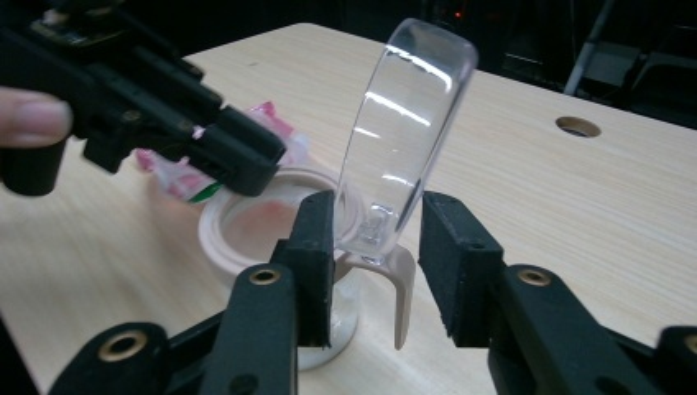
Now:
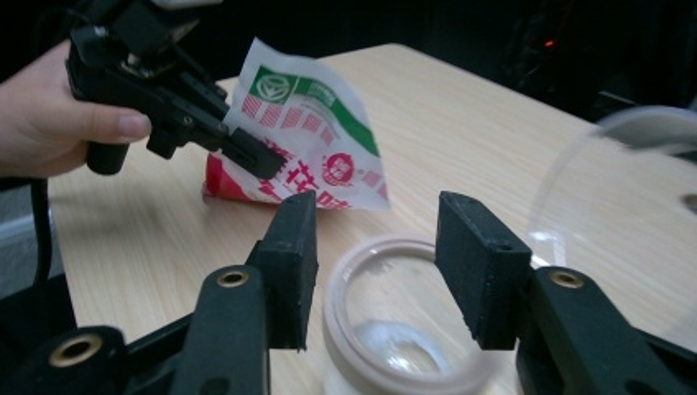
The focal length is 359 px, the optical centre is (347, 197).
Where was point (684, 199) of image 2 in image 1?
[558, 122]
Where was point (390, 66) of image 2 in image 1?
[300, 42]
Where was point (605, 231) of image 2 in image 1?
[495, 154]
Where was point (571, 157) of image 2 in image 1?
[467, 100]
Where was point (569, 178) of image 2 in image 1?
[465, 117]
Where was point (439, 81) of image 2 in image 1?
[348, 50]
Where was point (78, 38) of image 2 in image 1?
out of view
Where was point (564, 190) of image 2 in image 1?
[461, 127]
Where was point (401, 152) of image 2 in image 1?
[315, 115]
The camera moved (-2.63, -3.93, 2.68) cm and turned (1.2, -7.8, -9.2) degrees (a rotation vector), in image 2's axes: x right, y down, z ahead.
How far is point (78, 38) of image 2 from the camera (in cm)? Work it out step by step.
Match in image 1: out of view, so can't triangulate
Depth ≈ 19.9 cm
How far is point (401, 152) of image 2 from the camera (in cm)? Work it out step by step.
Match in image 1: (315, 115)
Lens distortion: small
Without the rotation = (315, 115) rotated by (-1.2, 7.8, 9.2) degrees = (377, 123)
Shift in y = 123 - 152 = -29 px
Pixels from centre = 123 - 197 = -74 px
Depth = (focal length * move down - pixels from centre * move ahead) / shift = (359 * (-3.93) - (-74) * 2.68) / (-29) = (-1410.87 - (-198.32)) / (-29) = -1212.55 / (-29) = 41.8 cm
